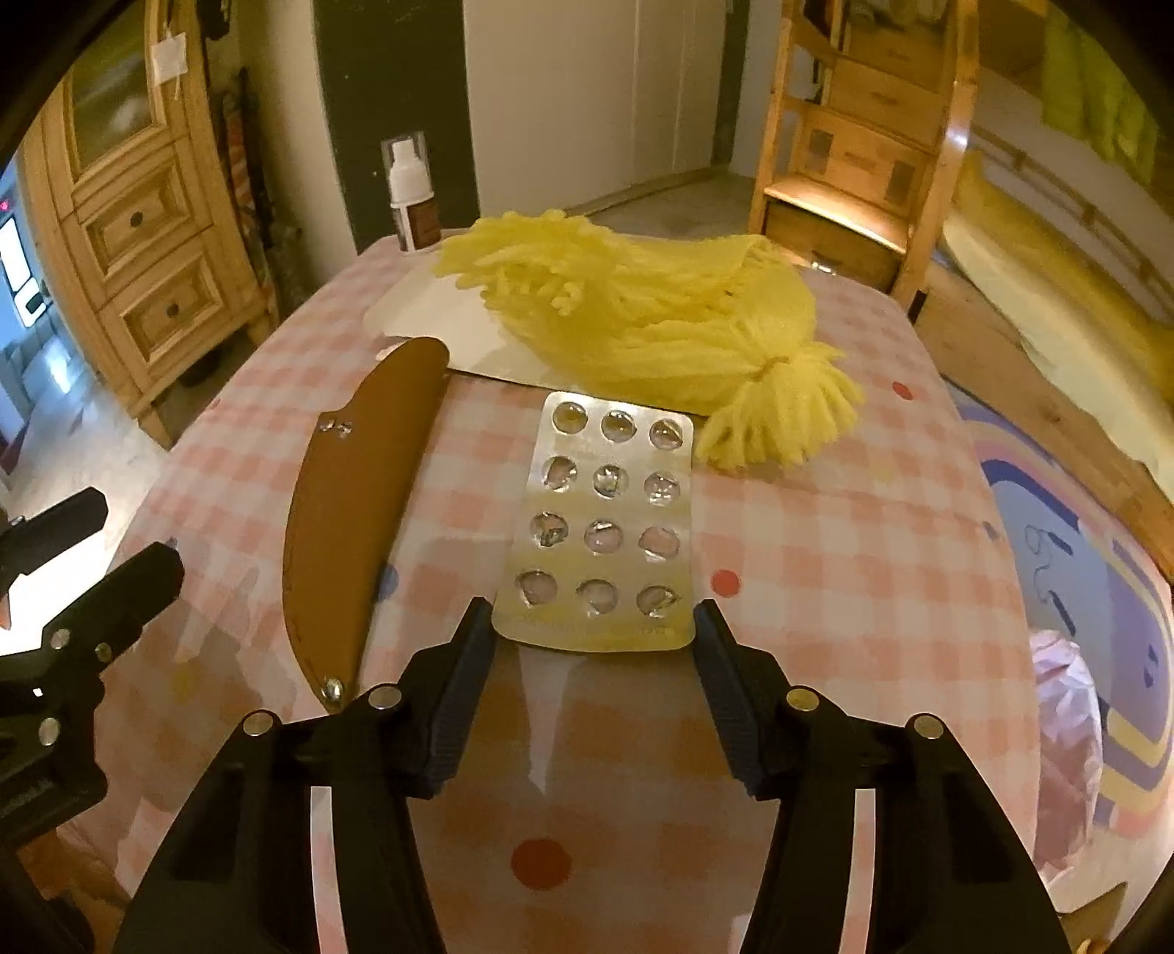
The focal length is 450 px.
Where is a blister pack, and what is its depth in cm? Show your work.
Position in the image: (606, 514)
Opposite edges: (519, 516), (690, 533)
Span in pixels = √((690 - 519)² + (533 - 516)²) = 172 px
Physical span ≈ 5.6 cm
Depth = focal length × physical span / span in pixels = 450 × 5.6 / 172 = 14.7 cm
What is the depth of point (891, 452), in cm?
17.2
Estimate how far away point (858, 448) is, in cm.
17.2
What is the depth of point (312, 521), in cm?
13.9
